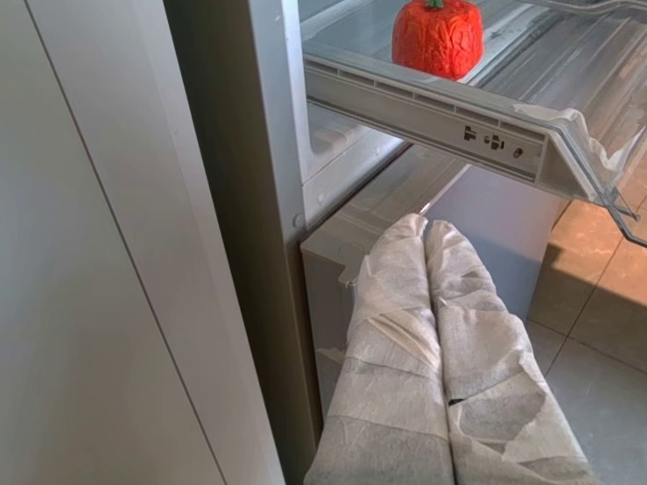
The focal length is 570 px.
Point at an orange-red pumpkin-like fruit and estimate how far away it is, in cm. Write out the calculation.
Location: (437, 28)
Edge pixels: (395, 18), (482, 43)
Span in the image = √((482 - 395)² + (43 - 18)²) = 91 px
Actual span ≈ 7.3 cm
Distance from the camera = focal length · actual span / span in the image = 570 · 7.3 / 91 = 45.7 cm
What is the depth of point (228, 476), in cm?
50.3
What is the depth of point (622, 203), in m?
0.344
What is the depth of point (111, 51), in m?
0.250
